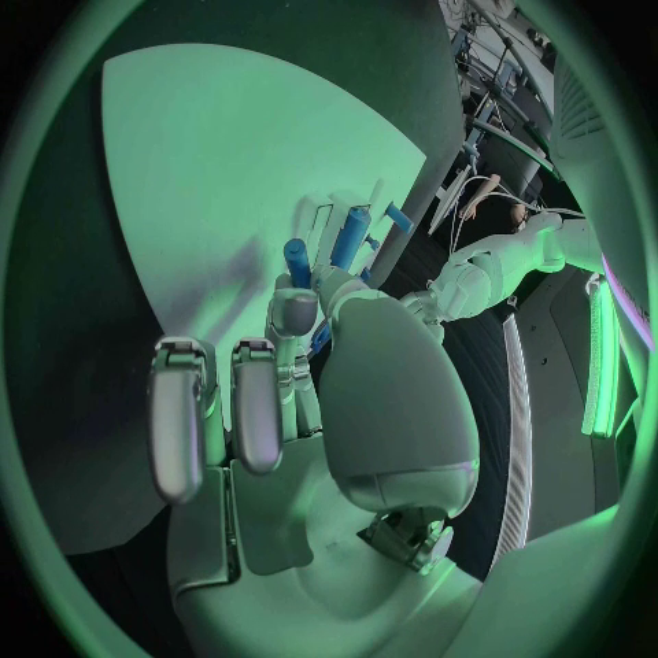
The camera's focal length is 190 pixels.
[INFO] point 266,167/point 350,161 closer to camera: point 266,167
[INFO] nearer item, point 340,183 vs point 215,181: point 215,181
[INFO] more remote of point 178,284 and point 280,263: point 280,263
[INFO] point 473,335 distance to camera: 158.3cm
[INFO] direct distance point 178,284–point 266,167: 7.1cm
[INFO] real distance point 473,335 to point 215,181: 223.3cm
